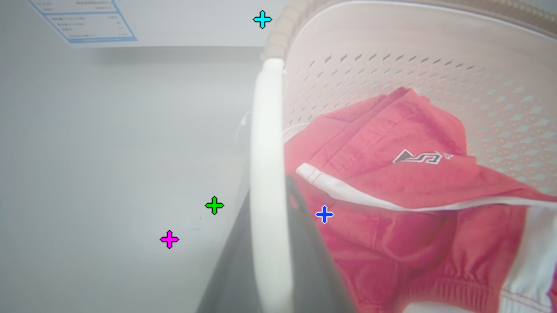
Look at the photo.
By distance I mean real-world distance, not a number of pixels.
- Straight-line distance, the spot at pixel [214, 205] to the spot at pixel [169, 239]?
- around 5.6 centimeters
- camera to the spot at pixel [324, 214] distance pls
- around 17.3 centimeters
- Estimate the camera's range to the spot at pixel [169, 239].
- around 21.5 centimeters
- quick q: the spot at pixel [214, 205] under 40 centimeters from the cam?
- yes
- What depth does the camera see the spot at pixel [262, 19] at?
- around 18.9 centimeters
